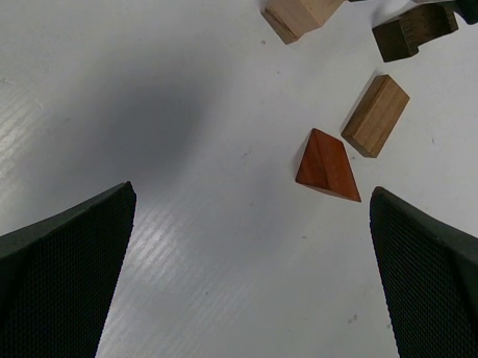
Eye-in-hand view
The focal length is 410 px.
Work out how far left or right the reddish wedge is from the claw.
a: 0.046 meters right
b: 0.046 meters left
a
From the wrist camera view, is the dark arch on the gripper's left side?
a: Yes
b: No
b
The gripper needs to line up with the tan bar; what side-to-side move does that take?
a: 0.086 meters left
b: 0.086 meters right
b
